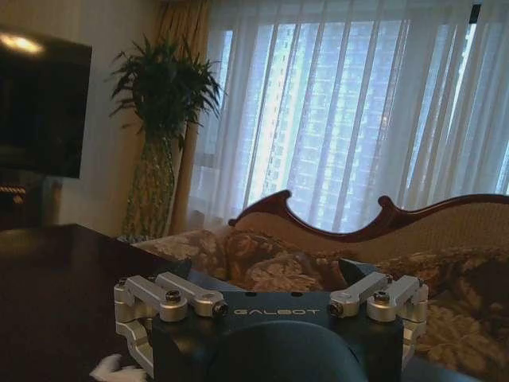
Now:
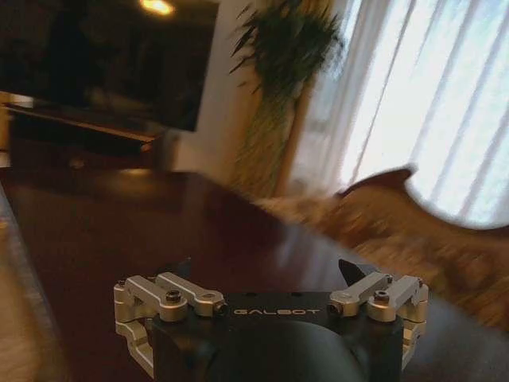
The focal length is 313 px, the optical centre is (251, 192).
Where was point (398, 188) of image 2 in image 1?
[282, 207]
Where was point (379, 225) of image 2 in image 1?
[268, 245]
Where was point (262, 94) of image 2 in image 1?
[146, 134]
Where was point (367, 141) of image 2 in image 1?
[252, 169]
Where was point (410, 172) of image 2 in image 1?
[290, 191]
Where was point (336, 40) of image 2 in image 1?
[210, 82]
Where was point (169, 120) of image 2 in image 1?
[45, 168]
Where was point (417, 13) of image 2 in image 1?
[275, 59]
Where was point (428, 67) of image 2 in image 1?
[290, 103]
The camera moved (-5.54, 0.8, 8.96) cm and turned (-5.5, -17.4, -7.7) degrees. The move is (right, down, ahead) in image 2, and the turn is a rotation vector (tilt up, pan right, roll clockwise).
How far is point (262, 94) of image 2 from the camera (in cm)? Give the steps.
Same point in image 1: (146, 134)
Lens distortion: small
With the camera's turn undone = (146, 134) rotated by (5.5, 17.4, 7.7) degrees = (254, 99)
Disparity in x = 254 - 262 = -8 px, too small to triangulate
Depth ≈ 197.2 cm
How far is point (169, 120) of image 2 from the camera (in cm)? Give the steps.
Same point in image 1: (45, 168)
Lens distortion: small
With the camera's turn undone = (45, 168) rotated by (5.5, 17.4, 7.7) degrees = (166, 124)
Disparity in y = 124 - 120 = 4 px, too small to triangulate
Depth ≈ 228.8 cm
